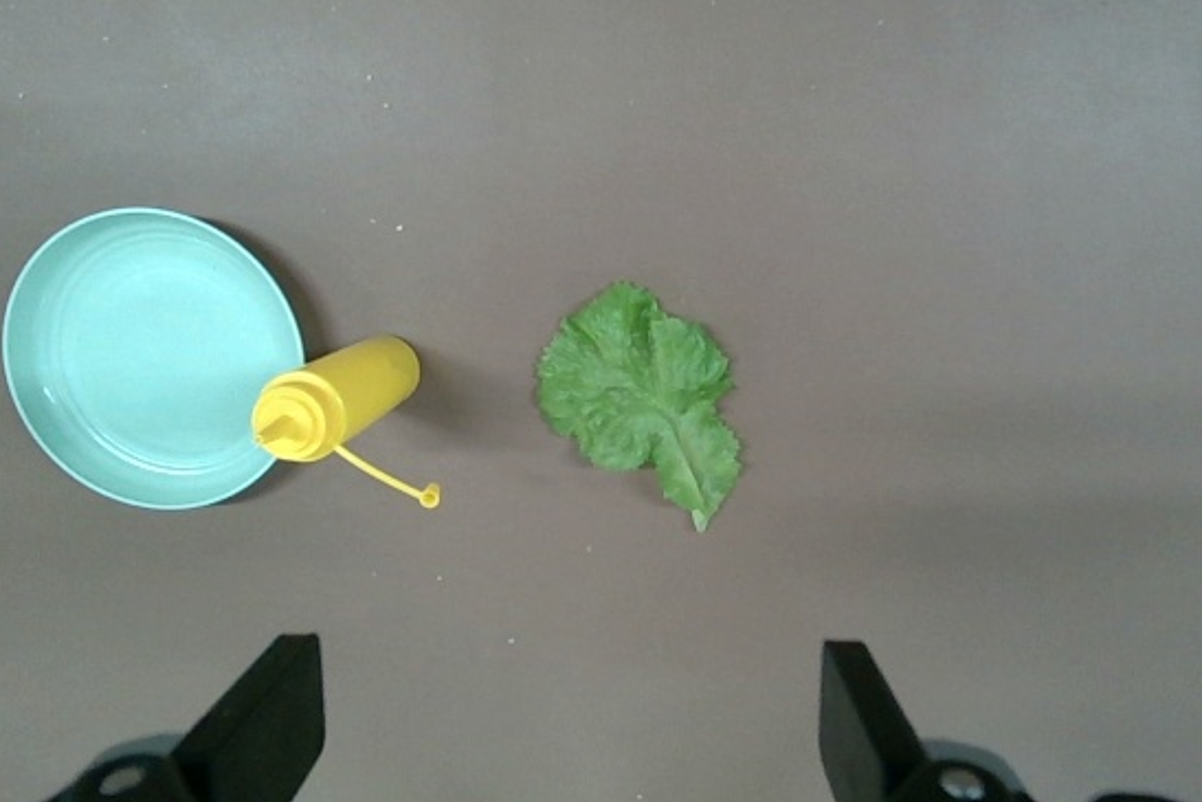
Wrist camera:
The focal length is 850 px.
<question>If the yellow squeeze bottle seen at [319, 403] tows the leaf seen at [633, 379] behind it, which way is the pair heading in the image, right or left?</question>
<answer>left</answer>
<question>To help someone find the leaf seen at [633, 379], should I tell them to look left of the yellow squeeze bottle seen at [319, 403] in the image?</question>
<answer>no</answer>
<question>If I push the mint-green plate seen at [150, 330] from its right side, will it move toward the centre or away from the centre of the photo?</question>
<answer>away from the centre</answer>
